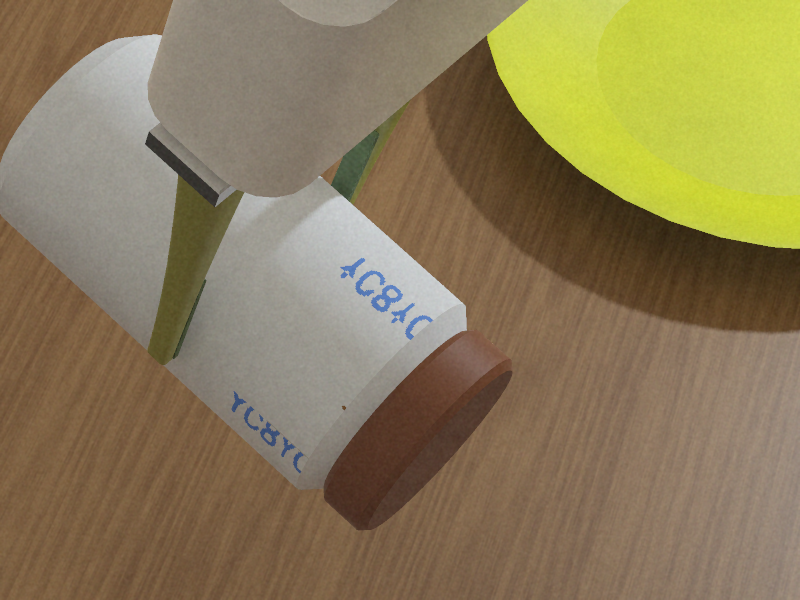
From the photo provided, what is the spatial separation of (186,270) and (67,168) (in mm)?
63

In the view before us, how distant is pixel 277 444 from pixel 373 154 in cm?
7.8

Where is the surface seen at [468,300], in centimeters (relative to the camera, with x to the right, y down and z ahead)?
(2.1, 0.0, 86.4)

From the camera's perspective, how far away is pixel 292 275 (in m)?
0.672

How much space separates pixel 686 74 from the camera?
3.081 feet

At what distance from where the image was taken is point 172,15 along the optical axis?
0.563m

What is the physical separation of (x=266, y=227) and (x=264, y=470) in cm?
15.1

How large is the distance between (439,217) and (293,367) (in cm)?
22.5

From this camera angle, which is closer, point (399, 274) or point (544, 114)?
point (399, 274)

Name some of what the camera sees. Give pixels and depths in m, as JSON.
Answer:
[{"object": "jar", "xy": [272, 303], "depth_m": 0.671}]

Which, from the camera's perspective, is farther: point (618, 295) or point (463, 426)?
point (618, 295)

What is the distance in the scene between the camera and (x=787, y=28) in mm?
961

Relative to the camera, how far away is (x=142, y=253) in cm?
67.9

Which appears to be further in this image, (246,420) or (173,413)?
(173,413)

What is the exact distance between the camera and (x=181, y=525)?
0.794 m

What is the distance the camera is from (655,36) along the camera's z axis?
95.0 centimetres

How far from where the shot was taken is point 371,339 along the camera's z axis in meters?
0.668

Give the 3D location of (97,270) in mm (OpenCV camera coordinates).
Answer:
(-75, -7, 688)
